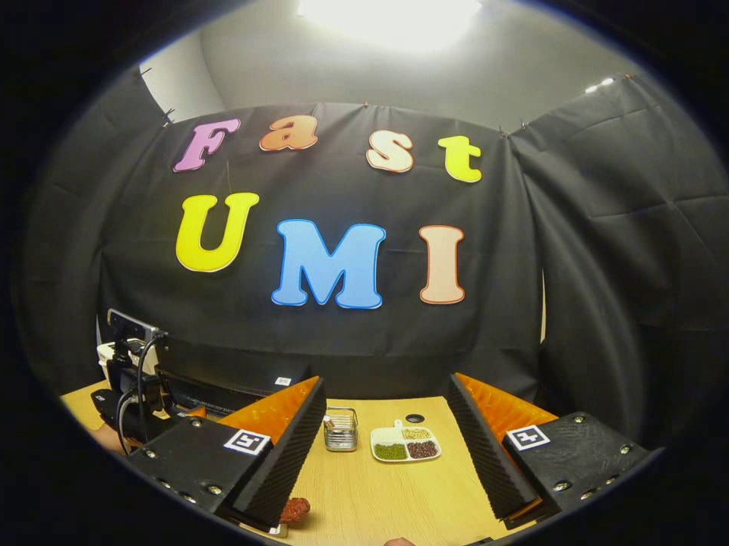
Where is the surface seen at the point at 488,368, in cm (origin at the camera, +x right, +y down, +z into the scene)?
(43.5, 38.7, 71.9)

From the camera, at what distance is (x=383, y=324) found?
0.749 meters

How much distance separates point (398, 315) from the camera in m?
0.757

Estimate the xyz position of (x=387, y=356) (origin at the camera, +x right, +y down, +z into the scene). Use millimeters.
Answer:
(71, 304, 732)

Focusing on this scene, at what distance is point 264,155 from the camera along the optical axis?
2.654 ft

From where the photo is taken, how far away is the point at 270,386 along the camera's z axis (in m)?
0.410

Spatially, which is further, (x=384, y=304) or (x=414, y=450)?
(x=384, y=304)

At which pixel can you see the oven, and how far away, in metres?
[229,387], 0.372 metres

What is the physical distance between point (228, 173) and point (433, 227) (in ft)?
2.705

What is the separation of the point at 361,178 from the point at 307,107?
0.600 m

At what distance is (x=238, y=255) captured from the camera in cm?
74.2

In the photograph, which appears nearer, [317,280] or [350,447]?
[350,447]

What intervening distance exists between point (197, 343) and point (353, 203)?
78.9cm

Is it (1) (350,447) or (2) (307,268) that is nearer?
(1) (350,447)

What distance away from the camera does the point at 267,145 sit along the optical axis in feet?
2.696

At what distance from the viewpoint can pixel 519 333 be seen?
2.360 feet

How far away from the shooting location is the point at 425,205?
0.831 meters

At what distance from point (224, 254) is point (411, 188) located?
0.715m
